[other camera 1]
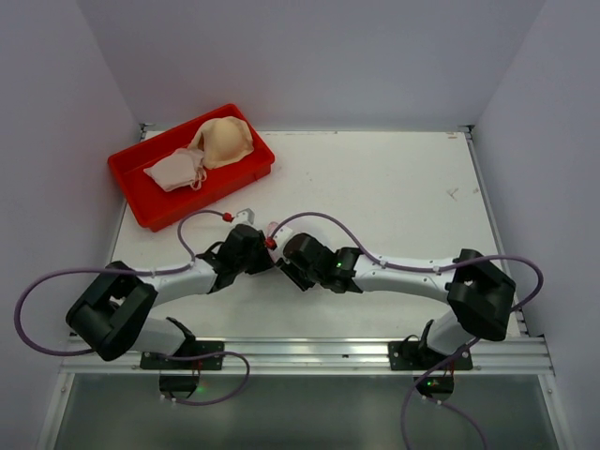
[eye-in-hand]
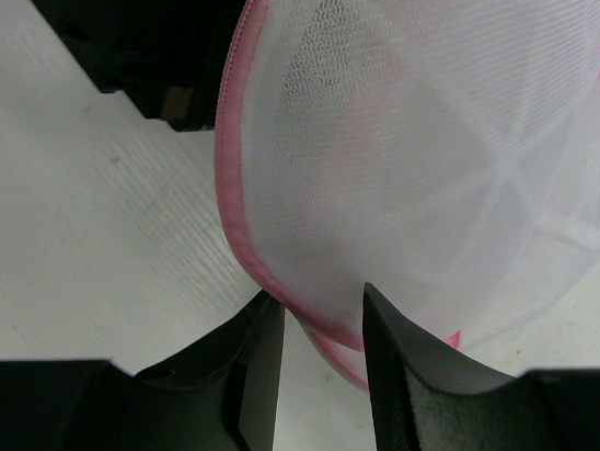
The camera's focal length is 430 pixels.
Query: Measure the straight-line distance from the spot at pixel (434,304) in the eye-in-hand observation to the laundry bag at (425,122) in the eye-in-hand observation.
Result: Estimated: 8.8 cm.
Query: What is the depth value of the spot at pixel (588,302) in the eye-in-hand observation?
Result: Depth: 21.8 cm.
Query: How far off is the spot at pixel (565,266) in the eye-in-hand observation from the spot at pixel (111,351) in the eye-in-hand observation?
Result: 23.3 cm or so.
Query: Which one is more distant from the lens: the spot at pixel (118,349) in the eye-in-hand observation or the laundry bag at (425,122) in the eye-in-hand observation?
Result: That would be the spot at pixel (118,349) in the eye-in-hand observation.
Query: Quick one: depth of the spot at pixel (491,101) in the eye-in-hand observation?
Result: I'd estimate 16.9 cm.
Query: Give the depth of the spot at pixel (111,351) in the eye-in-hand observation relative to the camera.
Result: I'd estimate 21.5 cm.
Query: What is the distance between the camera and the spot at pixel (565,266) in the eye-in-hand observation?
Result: It's about 21.4 cm away.
